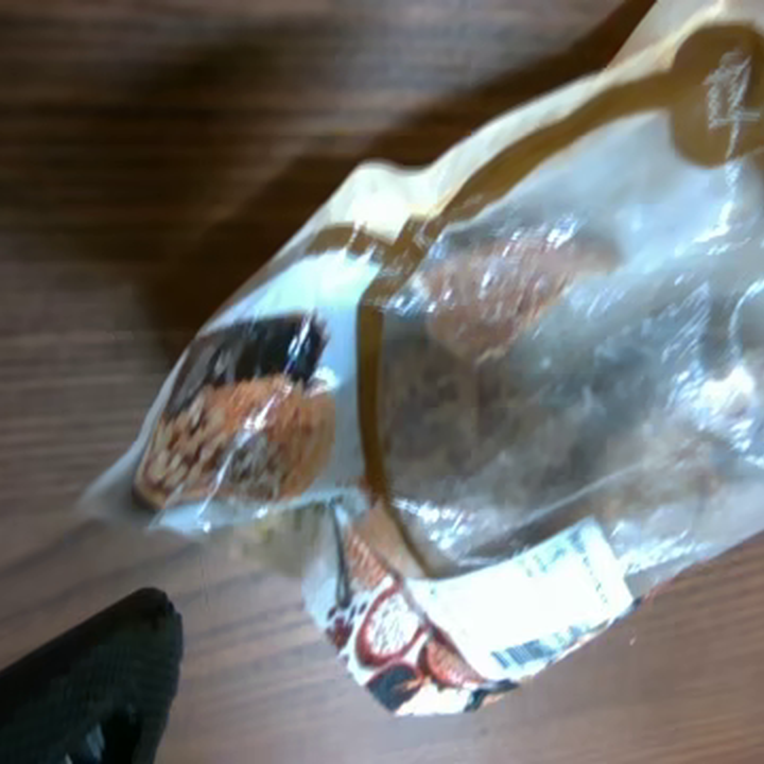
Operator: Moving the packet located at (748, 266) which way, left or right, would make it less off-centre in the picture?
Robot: left
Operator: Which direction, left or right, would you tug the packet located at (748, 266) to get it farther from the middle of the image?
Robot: right
